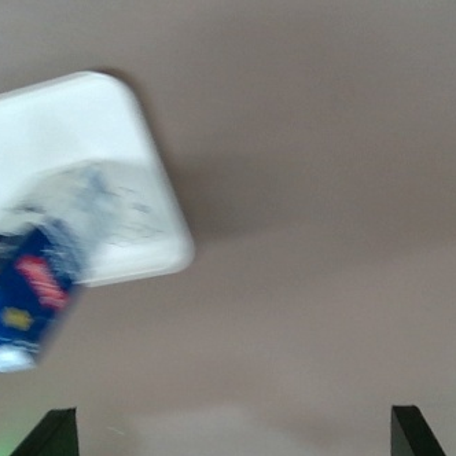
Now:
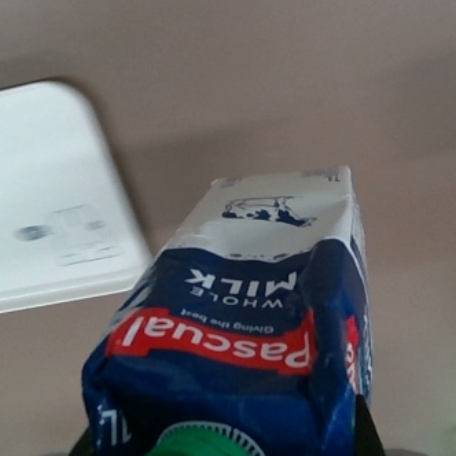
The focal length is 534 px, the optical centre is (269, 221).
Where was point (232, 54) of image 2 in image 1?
[263, 40]
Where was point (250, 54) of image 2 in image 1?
[279, 39]
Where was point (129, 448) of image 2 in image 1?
on the gripper
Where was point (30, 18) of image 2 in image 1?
[83, 16]
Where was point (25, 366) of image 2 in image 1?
[83, 346]
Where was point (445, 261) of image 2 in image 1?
out of view
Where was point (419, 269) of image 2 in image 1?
out of view
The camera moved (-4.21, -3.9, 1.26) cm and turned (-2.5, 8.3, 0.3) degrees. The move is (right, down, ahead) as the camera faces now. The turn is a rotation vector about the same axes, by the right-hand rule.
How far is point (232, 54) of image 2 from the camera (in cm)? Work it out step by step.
Match in image 1: (263, 40)
Lens distortion: small
Without the rotation = (263, 40) rotated by (2.5, -8.3, -0.3) degrees = (183, 11)
Disparity in x = 183 − 232 = -49 px
Pixels from centre = 183 − 269 = -86 px
Depth = (focal length × move right − pixels from centre × move ahead) / disparity = (534 × (-4.21) − (-86) × 1.26) / (-49) = (-2248.14 − (-108.36)) / (-49) = -2139.78 / (-49) = 43.7 cm
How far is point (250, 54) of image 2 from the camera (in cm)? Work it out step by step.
Match in image 1: (279, 39)
Lens distortion: small
Without the rotation = (279, 39) rotated by (2.5, -8.3, -0.3) degrees = (200, 11)
Disparity in x = 200 − 250 = -50 px
Pixels from centre = 200 − 269 = -69 px
Depth = (focal length × move right − pixels from centre × move ahead) / disparity = (534 × (-4.21) − (-69) × 1.26) / (-50) = (-2248.14 − (-86.94)) / (-50) = -2161.2 / (-50) = 43.2 cm
